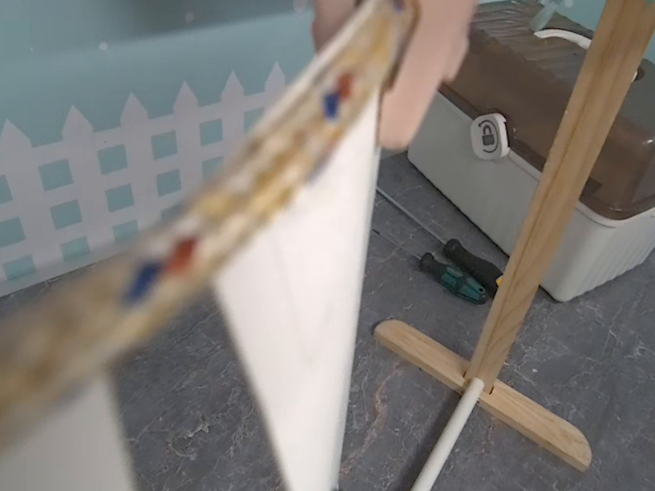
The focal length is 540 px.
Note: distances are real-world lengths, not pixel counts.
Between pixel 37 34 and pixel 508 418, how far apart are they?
545 millimetres

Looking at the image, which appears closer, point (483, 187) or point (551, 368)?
point (551, 368)

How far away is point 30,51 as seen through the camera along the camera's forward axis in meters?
0.480

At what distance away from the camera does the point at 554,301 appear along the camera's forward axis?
64.0 cm

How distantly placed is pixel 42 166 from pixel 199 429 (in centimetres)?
29.8

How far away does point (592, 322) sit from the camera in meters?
0.624

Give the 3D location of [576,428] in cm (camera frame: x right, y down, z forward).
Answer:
(24.0, 16.4, 52.6)

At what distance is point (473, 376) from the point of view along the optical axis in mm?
521

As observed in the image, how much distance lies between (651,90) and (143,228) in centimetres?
59.8

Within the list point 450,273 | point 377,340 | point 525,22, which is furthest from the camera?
point 525,22

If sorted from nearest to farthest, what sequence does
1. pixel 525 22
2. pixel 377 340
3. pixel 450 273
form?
pixel 377 340, pixel 450 273, pixel 525 22

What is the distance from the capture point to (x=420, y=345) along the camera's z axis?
55.9 centimetres

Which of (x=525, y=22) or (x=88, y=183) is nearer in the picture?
(x=88, y=183)

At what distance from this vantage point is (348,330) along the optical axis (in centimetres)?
8.4

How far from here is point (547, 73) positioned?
0.577 metres

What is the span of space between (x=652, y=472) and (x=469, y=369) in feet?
0.597

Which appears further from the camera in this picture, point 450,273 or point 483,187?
point 483,187

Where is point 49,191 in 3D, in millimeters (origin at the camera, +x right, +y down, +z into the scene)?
(-296, -54, 566)

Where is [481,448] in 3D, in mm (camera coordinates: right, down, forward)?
(141, 173, 498)

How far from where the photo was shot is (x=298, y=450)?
7.0 cm

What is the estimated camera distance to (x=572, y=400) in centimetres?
54.7

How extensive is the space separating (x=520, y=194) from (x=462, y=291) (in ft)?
0.418

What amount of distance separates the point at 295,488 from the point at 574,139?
321mm
